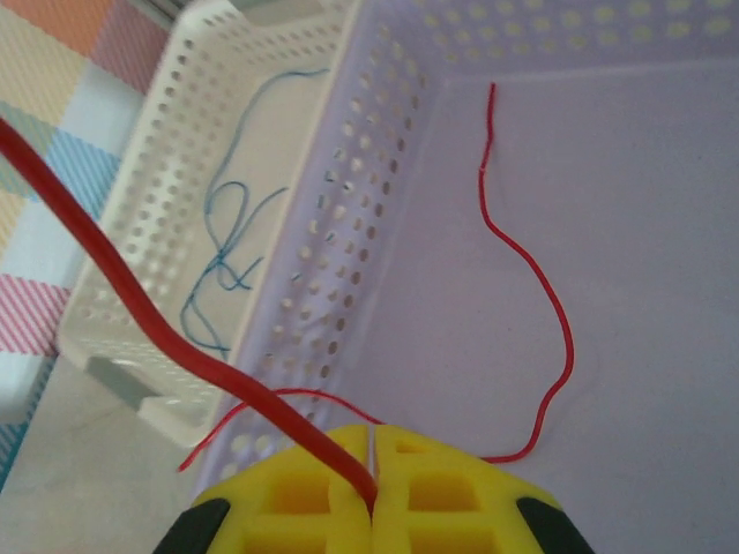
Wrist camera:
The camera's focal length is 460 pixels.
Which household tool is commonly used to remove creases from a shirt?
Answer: A clothes iron
The lavender tray located at [647, 173] from point [356, 125], distance? [centimetres] Return JSON.
Answer: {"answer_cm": 14.9}
Along the viewing direction, how far away is the lavender tray located at [647, 173]? [centimetres] Return JSON.
Answer: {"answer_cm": 21.7}
Tell me how much more distant point [284, 72] is than point [245, 416]. [centimetres] Return JSON.
Answer: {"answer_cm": 17.5}
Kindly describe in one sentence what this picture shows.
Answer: The picture shows a yellow gripper holding a red cord above a lavender bin, with a white basket containing blue string beside it and a multicoloured checked cloth at the left edge.
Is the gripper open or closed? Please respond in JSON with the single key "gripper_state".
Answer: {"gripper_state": "closed"}
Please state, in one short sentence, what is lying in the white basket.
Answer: A tangled length of blue string is lying in the white basket.
between point [356, 125] and the white tray located at [140, 173] which is further from camera
Return JSON.
Answer: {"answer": "white tray located at [140, 173]"}
